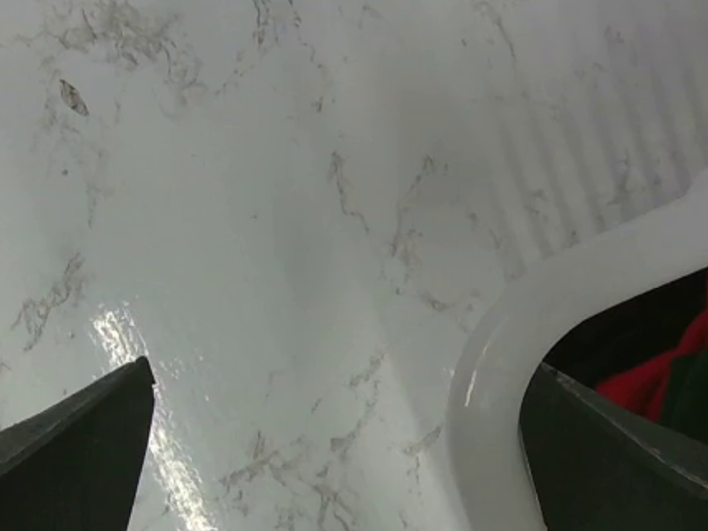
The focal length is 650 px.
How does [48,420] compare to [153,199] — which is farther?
[153,199]

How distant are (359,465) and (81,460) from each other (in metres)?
0.14

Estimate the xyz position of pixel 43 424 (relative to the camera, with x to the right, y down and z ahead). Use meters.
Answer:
(-0.051, 0.026, 0.104)

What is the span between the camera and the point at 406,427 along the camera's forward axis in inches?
9.16

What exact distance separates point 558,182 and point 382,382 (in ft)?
0.30

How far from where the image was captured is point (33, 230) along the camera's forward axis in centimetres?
22.3

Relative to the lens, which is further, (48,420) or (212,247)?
(212,247)

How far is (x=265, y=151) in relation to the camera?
22.1 centimetres

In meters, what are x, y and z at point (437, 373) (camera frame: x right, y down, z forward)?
(0.030, 0.039, 0.231)

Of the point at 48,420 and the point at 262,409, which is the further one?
the point at 262,409

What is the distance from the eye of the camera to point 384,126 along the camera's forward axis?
0.22m

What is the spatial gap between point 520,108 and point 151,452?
0.18m

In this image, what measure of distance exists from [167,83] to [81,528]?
0.15 m

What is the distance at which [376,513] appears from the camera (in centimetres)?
23.6

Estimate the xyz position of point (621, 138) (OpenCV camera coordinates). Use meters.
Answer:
(0.091, -0.043, 0.223)

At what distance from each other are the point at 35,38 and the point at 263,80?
0.08 m

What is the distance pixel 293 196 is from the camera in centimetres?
22.3

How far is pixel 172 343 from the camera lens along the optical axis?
0.23 metres

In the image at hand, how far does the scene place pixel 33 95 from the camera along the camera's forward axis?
0.22 m

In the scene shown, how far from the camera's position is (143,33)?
21.6 centimetres

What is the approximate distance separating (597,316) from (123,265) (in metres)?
0.16
